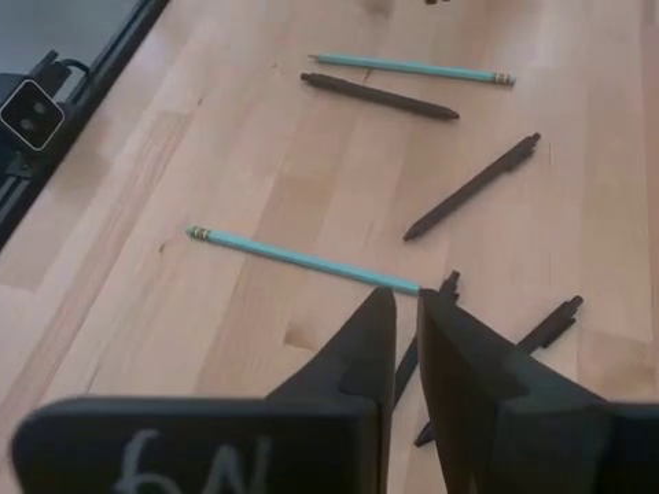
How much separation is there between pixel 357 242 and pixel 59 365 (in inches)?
8.46

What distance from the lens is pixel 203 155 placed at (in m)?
0.376

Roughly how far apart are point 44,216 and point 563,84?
0.447 metres

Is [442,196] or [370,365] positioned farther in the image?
[442,196]

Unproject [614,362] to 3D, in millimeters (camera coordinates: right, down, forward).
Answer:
(182, 74, 271)

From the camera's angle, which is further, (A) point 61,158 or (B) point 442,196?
(A) point 61,158

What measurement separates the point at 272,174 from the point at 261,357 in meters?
0.146

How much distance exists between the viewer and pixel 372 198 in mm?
343

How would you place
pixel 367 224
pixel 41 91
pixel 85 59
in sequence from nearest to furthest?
pixel 367 224
pixel 41 91
pixel 85 59

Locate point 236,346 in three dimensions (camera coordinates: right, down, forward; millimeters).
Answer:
(-60, 65, 298)

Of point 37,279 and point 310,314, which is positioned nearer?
point 310,314

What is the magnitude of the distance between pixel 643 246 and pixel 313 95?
0.291m

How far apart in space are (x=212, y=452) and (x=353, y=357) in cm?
3.6

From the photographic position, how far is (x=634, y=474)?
1.37 inches

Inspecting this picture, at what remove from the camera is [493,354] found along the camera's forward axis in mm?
70

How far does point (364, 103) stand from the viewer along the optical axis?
0.388 meters

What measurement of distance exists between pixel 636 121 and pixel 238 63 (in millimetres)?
357

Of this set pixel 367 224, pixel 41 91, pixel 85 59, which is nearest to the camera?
pixel 367 224

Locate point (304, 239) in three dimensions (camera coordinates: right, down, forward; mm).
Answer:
(-18, -6, 331)

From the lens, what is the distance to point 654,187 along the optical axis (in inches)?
12.80

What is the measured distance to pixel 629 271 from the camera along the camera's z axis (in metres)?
0.297

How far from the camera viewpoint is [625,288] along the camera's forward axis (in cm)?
29.2

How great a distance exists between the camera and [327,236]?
331 mm
